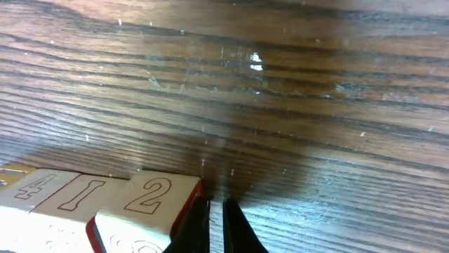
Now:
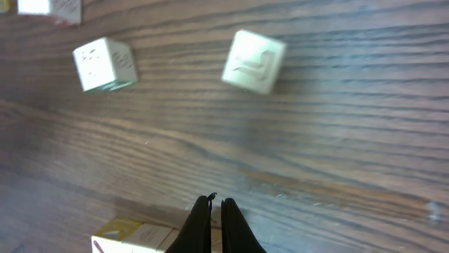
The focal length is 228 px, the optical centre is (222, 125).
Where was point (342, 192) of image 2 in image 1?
[383, 54]
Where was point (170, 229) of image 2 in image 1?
[76, 174]
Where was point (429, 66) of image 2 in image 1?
out of view
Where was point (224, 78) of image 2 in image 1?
out of view
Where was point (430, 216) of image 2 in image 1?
out of view
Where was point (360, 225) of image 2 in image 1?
[422, 126]
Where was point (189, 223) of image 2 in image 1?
on the gripper
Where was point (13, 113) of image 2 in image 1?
out of view
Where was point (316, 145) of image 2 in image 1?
out of view
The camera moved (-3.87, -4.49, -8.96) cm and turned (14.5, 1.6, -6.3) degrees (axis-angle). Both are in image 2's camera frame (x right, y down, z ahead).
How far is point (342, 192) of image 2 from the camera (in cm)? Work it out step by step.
Same point in image 1: (383, 54)
Lens distortion: small
Corrected for the turn = (383, 54) rotated by (-14.5, -1.6, 6.3) degrees = (372, 131)
Shift in y = 131 − 192 = -61 px
Pixels from centre = 131 − 125 = 6 px
Depth = (focal length × move down − pixels from centre × move ahead) / shift = (228 × (-4.49) − 6 × (-8.96)) / (-61) = (-1023.72 − (-53.76)) / (-61) = -969.96 / (-61) = 15.9 cm
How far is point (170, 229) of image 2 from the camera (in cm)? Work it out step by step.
Same point in image 1: (76, 174)
Lens distortion: small
Corrected for the turn = (76, 174) rotated by (-14.5, -1.6, 6.3) degrees = (46, 222)
Shift in x = 46 − 170 = -124 px
Pixels from centre = 46 − 222 = -176 px
Depth = (focal length × move right − pixels from centre × move ahead) / shift = (228 × (-3.87) − (-176) × (-8.96)) / (-124) = (-882.36 − 1576.96) / (-124) = -2459.32 / (-124) = 19.8 cm
